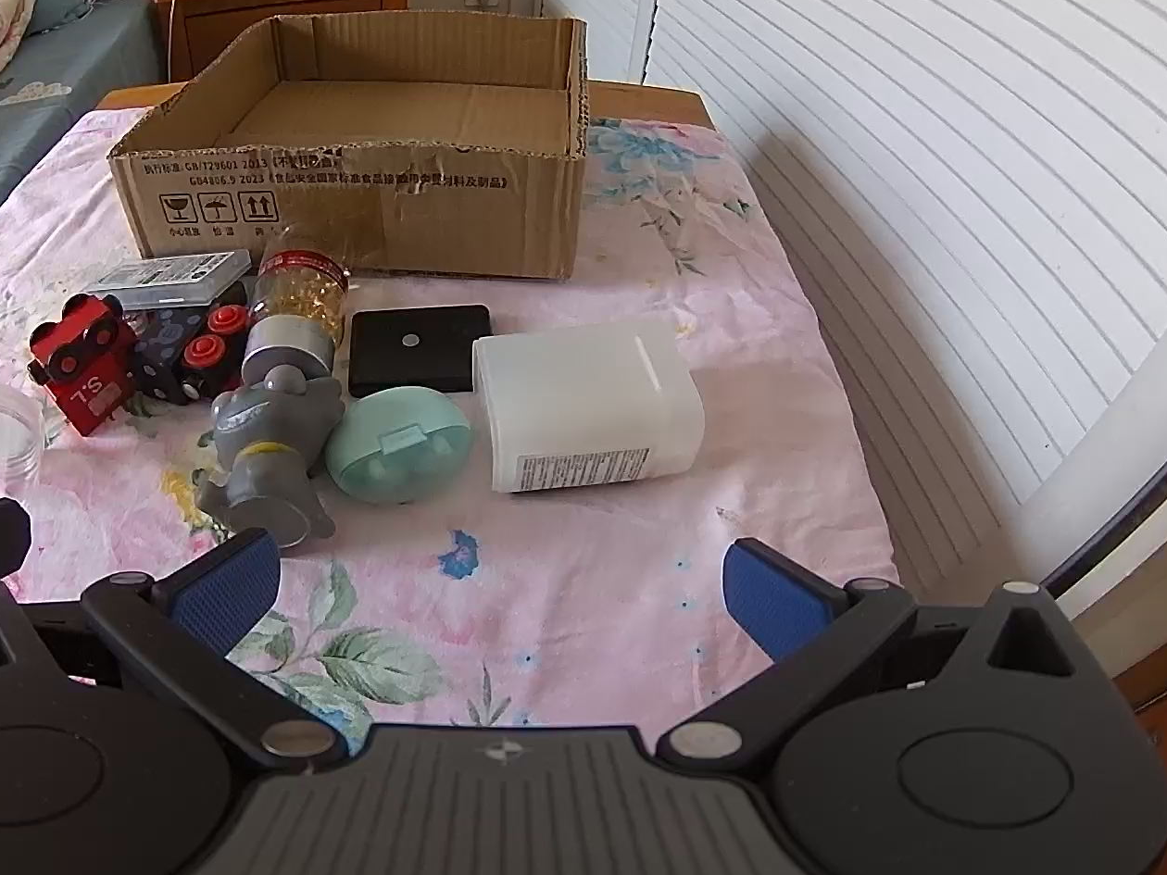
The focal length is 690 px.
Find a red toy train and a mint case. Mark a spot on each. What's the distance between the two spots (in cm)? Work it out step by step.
Red toy train: pixel (81, 375), depth ≈ 27.0 cm
Mint case: pixel (396, 444), depth ≈ 26.4 cm
Gap in the image plane ≈ 15.1 cm
Depth gap = 27.0 − 26.4 = 0.6 cm
Straight-line distance = √(gap in the image plane² + depth gap²) = √(15.1² + 0.6²) = 15.1 cm
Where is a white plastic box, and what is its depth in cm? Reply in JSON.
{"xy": [588, 412], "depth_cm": 25.8}
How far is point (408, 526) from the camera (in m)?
0.265
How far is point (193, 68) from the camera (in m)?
1.121
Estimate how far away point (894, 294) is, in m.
0.463
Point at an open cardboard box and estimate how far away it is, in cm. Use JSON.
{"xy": [359, 208], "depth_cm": 33.0}
